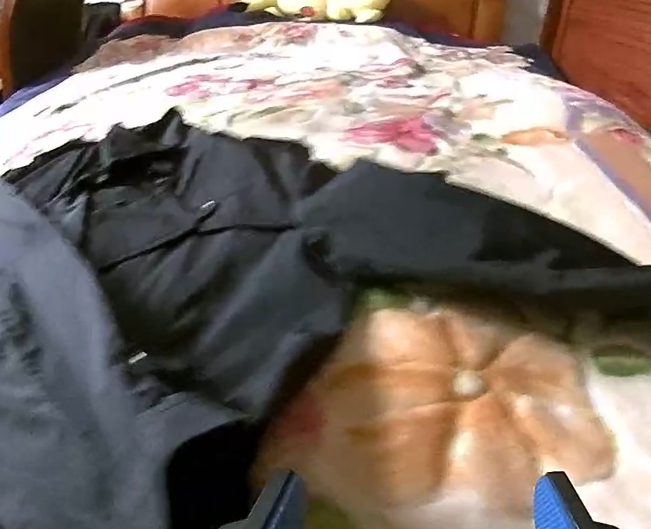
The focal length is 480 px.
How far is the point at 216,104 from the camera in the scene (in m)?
0.73

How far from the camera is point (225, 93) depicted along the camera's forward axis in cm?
80.7

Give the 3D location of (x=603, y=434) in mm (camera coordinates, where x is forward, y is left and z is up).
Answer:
(210, -145, -86)

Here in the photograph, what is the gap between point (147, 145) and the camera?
0.49 metres

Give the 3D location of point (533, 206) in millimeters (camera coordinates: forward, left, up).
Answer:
(410, -186, 59)

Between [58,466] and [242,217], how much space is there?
9.12 inches

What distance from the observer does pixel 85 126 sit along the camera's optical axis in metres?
0.69

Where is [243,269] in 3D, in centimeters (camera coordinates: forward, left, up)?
(31.7, 5.4, -0.2)

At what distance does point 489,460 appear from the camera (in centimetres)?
20.2

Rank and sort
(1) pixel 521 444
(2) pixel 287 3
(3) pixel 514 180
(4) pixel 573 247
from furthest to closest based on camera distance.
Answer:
(2) pixel 287 3 → (3) pixel 514 180 → (4) pixel 573 247 → (1) pixel 521 444

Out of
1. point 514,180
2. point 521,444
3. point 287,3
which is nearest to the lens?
point 521,444

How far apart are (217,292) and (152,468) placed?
164 mm

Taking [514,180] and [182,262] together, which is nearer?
[182,262]

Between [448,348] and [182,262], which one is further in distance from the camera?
[182,262]

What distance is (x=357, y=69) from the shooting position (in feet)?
3.28

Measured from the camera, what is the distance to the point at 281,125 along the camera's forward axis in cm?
60.4

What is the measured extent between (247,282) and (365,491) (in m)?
0.16

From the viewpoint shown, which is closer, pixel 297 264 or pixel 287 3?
pixel 297 264

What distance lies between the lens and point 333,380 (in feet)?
0.81

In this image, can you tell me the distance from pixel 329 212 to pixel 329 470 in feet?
0.61

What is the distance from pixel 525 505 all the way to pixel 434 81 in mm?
841

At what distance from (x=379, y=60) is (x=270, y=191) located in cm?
84.7

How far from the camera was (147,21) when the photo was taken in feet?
4.82
